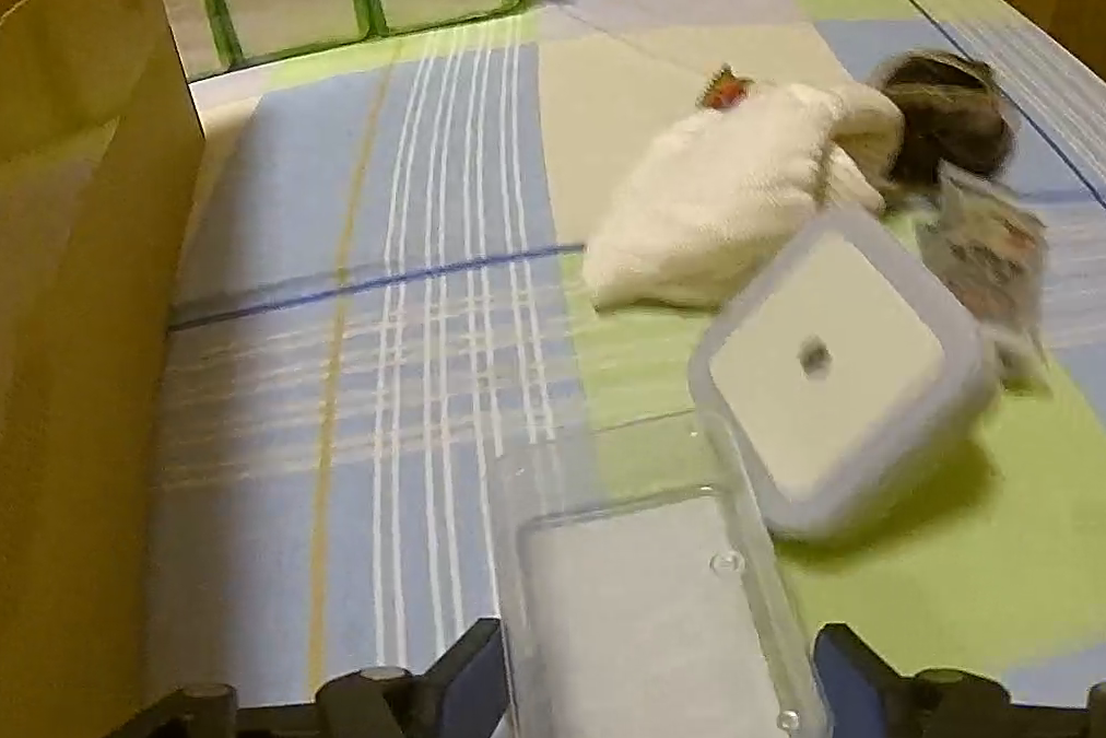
Horizontal move in the image needed to bring the white cloth at (742, 196) to the packet at (993, 261): right.
In image terms, the vertical direction the packet at (993, 261) must move to reach the white square box at (840, 376) is down.
The direction the white square box at (840, 376) must move sideways to be horizontally centred in the image is left.
Along the image's vertical axis, the white cloth at (742, 196) is displaced from the white square box at (840, 376) in this direction: up.
